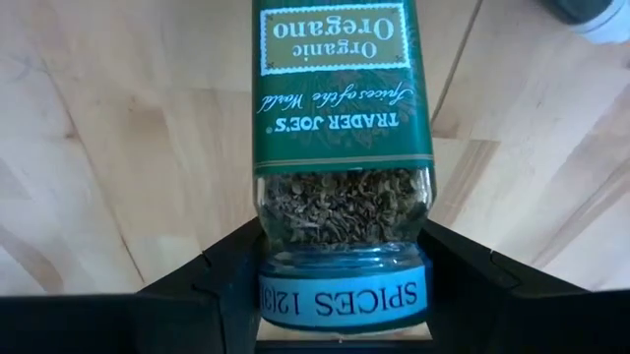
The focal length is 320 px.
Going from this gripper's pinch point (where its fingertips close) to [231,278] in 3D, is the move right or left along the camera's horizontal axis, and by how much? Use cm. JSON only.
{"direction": "left", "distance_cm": 2.7}

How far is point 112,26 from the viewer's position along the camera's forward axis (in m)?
0.125

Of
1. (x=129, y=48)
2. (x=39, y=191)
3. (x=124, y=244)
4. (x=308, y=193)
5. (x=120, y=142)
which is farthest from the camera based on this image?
(x=124, y=244)

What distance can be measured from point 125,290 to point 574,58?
0.333m

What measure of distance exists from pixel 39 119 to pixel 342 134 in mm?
162

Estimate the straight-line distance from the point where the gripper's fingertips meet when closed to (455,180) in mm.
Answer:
110

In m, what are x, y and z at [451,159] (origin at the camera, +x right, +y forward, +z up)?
(0.078, 0.178, 0.008)

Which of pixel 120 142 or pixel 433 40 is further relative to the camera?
pixel 120 142

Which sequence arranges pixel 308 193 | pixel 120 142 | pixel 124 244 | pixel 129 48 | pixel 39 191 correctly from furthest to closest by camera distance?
pixel 124 244 > pixel 39 191 > pixel 120 142 > pixel 129 48 > pixel 308 193

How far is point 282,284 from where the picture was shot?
0.070 metres

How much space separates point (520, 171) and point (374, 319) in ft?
0.542

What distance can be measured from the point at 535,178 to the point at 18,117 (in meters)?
0.279

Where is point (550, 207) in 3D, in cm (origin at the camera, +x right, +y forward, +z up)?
(15.8, 20.9, -2.2)

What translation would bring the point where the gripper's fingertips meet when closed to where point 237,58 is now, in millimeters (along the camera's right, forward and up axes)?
(-42, 27, 68)

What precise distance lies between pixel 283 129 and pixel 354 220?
26 millimetres

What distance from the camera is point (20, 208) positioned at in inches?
7.61

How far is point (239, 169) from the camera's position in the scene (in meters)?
0.178

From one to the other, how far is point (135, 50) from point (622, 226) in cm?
32.2

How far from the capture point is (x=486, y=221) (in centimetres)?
21.6

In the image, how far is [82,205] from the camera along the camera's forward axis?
0.633 feet

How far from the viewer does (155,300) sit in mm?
38

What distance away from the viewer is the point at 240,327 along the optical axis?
7.2cm

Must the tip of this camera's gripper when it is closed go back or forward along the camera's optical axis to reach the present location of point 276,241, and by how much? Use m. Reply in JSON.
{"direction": "back", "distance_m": 0.034}

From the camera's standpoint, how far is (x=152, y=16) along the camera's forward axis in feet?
0.404

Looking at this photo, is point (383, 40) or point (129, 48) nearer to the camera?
point (383, 40)

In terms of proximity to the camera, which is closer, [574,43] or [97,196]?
[574,43]

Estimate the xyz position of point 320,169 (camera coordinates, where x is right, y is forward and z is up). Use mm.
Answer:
(2, 70, 1)
